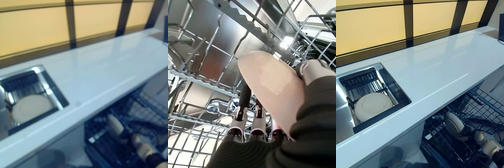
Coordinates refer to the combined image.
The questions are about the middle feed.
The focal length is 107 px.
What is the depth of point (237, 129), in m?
0.091
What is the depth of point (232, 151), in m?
0.062
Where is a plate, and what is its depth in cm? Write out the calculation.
Location: (269, 83)
Edge pixels: (258, 100), (296, 72)
Size in pixels = √((296 - 258)² + (100 - 72)²) = 47 px
Real size ≈ 4.0 cm
Depth = focal length × real size / size in pixels = 107 × 4.0 / 47 = 9.1 cm
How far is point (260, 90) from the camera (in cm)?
8.4
